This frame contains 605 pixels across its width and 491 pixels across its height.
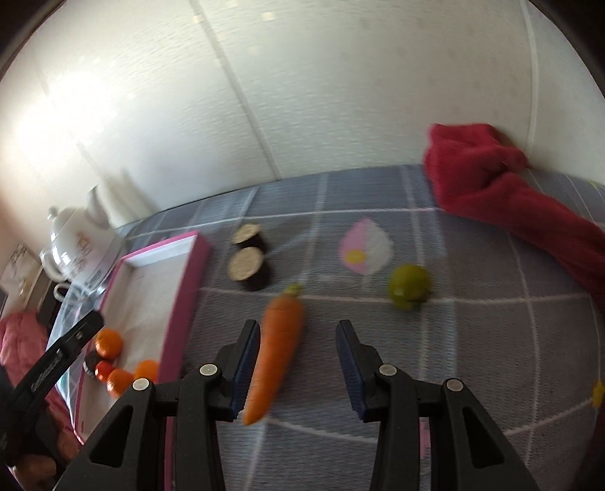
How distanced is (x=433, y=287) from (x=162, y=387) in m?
0.19

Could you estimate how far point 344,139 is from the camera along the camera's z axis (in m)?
0.26

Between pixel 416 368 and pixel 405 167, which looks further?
pixel 405 167

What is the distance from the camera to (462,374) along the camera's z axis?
117 mm

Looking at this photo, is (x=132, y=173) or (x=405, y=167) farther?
(x=132, y=173)

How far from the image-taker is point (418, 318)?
15.5 cm

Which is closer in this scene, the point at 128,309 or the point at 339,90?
the point at 339,90

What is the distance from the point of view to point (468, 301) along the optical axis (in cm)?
14.5

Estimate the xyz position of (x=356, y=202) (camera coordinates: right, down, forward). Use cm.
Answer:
(6.6, -6.9, 24.9)

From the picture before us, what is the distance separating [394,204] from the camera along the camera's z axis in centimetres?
22.9

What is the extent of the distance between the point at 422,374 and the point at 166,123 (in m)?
0.42

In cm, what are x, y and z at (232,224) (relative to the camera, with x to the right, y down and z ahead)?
(-8.5, -5.2, 29.4)

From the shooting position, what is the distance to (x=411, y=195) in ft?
0.75

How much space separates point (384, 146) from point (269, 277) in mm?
217

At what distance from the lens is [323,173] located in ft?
1.00

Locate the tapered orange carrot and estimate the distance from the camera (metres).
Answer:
(278,351), 0.153 metres

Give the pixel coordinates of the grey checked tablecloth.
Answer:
(473, 359)

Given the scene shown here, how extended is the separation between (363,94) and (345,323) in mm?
249

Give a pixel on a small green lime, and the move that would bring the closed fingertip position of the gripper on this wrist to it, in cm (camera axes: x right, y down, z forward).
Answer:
(409, 281), offset (7.5, -2.4, 1.6)

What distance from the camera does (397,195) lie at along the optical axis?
0.24 m
